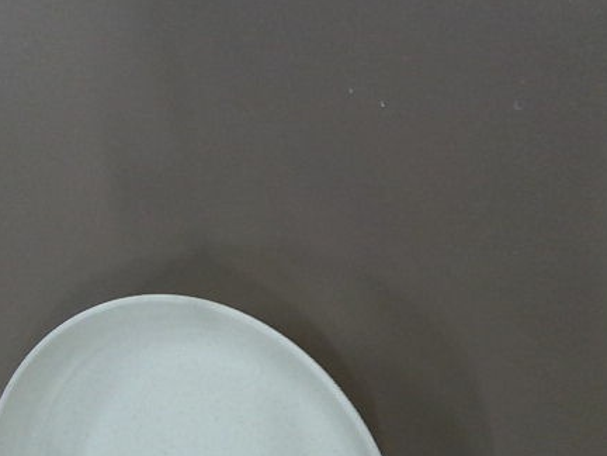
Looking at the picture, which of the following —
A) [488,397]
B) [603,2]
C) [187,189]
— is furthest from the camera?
[187,189]

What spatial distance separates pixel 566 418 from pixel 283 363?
0.369 feet

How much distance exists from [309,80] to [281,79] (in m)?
0.013

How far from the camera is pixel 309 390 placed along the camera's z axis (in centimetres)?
26.5

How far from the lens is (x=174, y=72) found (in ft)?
0.958

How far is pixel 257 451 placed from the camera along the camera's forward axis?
28.3 centimetres

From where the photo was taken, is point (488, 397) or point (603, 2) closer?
point (603, 2)

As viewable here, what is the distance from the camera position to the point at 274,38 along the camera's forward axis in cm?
27.6

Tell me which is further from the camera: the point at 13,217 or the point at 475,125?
the point at 13,217

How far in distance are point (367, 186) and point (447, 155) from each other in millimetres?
35

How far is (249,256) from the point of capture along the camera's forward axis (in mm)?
284

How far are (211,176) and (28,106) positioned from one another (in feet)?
0.338

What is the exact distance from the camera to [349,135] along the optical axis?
26.7 cm

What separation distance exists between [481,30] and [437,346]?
0.125 meters

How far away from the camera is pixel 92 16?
0.305 meters

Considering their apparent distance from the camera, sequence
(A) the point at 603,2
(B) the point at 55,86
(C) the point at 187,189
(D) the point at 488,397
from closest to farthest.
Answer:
1. (A) the point at 603,2
2. (D) the point at 488,397
3. (C) the point at 187,189
4. (B) the point at 55,86

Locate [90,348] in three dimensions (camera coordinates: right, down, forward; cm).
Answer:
(-9.6, 5.5, 30.0)

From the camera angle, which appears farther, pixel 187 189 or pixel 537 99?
pixel 187 189

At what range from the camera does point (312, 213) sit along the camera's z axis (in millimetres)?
273

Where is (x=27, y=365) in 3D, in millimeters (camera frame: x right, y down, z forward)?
(-123, 61, 295)

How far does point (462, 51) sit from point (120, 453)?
23.5 centimetres

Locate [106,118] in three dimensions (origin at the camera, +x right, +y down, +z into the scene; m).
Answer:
(-0.091, -0.050, 0.305)

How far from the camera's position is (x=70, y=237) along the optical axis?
0.315m
